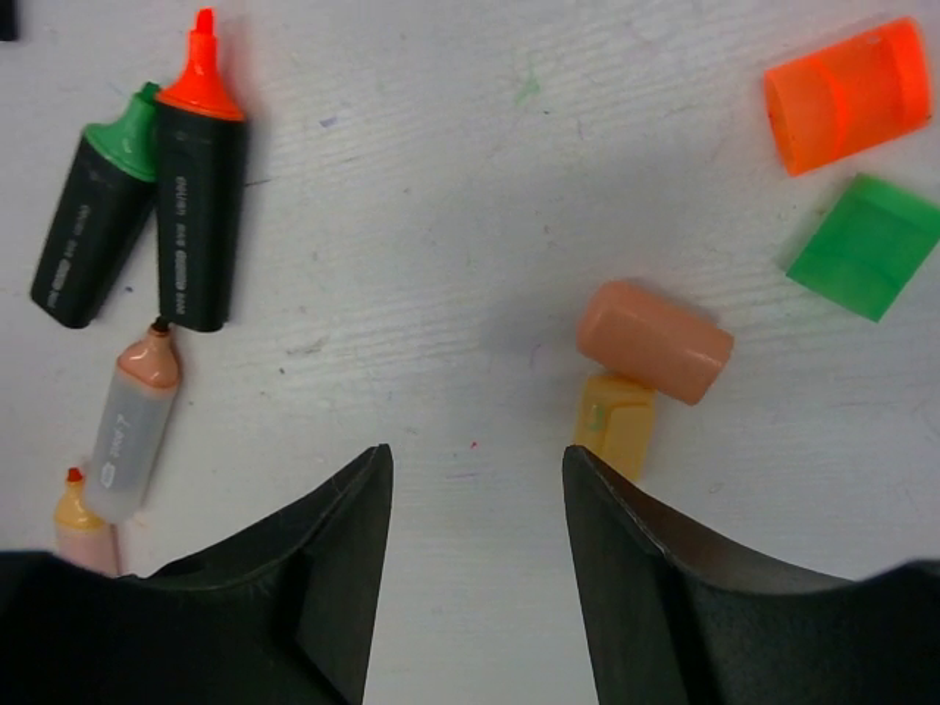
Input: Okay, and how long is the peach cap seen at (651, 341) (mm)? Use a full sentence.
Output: A ruler laid along the peach cap seen at (651, 341) would read about 41mm.
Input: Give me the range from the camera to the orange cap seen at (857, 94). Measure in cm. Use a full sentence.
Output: Seen from the camera, the orange cap seen at (857, 94) lies at a depth of 13.3cm.
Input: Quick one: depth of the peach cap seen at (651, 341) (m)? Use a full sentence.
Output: The z-distance from the camera to the peach cap seen at (651, 341) is 0.161m.
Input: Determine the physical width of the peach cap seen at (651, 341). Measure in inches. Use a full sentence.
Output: The breadth of the peach cap seen at (651, 341) is about 0.9in.
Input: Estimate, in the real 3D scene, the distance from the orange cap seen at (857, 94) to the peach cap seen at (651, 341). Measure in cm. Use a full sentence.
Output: Measured in 3D, the distance from the orange cap seen at (857, 94) to the peach cap seen at (651, 341) is 7.5cm.
